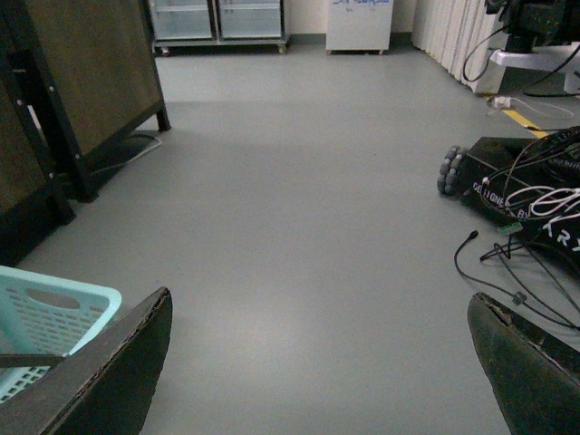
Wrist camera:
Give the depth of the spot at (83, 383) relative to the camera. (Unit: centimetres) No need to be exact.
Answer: It's roughly 6 centimetres from the lens.
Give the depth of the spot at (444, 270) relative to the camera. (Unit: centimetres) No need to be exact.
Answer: It's roughly 88 centimetres from the lens.
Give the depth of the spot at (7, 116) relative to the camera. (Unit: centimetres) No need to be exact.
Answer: It's roughly 89 centimetres from the lens.
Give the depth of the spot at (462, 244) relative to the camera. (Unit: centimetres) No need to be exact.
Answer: It's roughly 95 centimetres from the lens.
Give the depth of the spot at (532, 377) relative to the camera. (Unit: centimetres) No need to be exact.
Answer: It's roughly 8 centimetres from the lens.
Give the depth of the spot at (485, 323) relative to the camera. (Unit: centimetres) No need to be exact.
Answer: It's roughly 9 centimetres from the lens.
